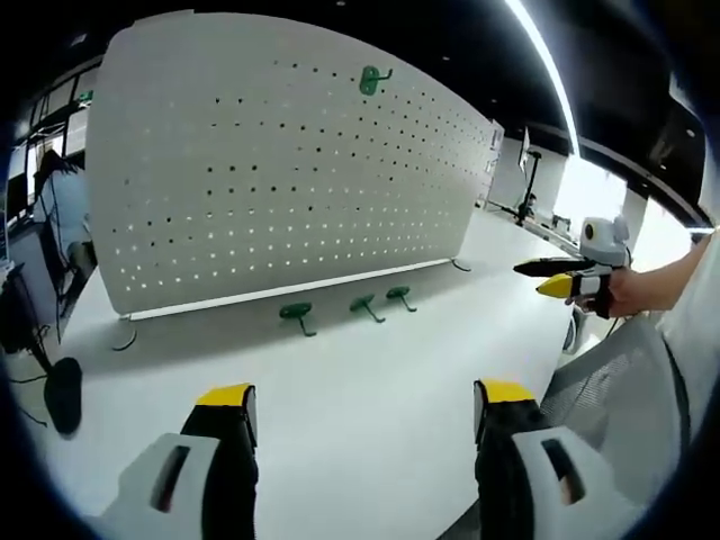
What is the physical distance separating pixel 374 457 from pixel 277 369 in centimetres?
13.1

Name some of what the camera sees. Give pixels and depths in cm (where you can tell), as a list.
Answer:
- person (56, 203)
- white perforated board (280, 169): 24.6 cm
- white table (371, 371): 24.7 cm

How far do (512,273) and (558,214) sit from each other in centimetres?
505.3

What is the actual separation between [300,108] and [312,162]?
0.071 meters

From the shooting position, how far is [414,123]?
31.1cm

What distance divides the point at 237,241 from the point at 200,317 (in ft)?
0.370

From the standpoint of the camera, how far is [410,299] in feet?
1.284

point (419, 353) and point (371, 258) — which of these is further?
point (371, 258)

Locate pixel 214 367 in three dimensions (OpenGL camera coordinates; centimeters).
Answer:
(-15.6, -9.7, -20.1)

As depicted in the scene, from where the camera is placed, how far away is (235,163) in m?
0.211

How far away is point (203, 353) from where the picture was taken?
0.210 metres

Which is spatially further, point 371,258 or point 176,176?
point 371,258

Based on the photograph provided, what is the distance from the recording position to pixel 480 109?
10.962ft

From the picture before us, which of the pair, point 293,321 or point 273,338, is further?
point 293,321

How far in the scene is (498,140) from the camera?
384.4cm

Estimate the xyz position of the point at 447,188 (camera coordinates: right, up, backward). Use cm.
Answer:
(16.8, 17.4, -43.5)

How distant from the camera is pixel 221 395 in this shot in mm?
81

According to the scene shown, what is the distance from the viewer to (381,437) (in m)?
0.179
